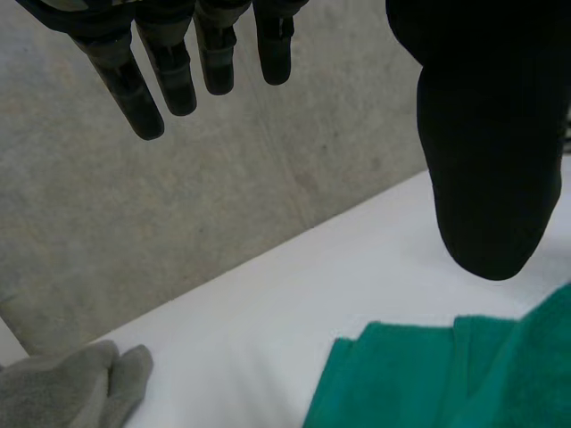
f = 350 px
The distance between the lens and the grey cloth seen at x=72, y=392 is 16 inches.
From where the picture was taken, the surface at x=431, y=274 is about 17 inches away.
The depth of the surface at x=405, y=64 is 31 inches.
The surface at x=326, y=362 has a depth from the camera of 14 inches.
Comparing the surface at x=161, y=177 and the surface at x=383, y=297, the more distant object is the surface at x=161, y=177.
